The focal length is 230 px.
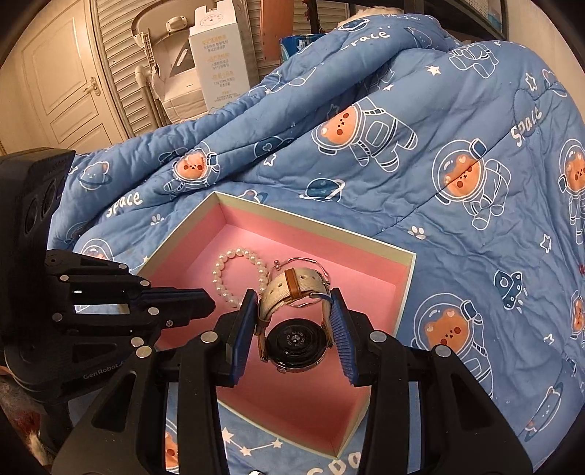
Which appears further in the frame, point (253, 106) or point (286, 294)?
point (253, 106)

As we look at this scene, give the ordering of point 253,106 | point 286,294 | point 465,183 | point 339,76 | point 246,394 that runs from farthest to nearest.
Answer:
point 253,106
point 339,76
point 465,183
point 246,394
point 286,294

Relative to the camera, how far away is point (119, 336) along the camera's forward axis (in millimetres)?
81

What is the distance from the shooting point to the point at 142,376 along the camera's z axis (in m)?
0.049

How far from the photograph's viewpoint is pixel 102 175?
0.224 meters

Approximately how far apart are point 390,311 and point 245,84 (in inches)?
20.42

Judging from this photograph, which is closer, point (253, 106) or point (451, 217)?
point (451, 217)

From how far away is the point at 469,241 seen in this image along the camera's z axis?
192 mm

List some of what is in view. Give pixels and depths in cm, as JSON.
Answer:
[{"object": "watch", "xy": [296, 329], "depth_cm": 13.2}, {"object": "box", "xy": [406, 277], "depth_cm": 14.4}]

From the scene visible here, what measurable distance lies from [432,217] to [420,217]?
0.014 metres

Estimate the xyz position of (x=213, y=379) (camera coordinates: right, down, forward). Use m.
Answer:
(-0.027, 0.049, 0.062)

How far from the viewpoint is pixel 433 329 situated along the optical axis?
151 mm

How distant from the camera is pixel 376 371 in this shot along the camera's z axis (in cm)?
6.2

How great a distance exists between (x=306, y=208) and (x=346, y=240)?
0.089 metres

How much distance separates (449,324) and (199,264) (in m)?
0.248

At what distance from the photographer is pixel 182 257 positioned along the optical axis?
0.205 m

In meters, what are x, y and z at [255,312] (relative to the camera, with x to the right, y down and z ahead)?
(-0.019, 0.039, 0.109)

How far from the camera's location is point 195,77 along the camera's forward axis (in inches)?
34.47
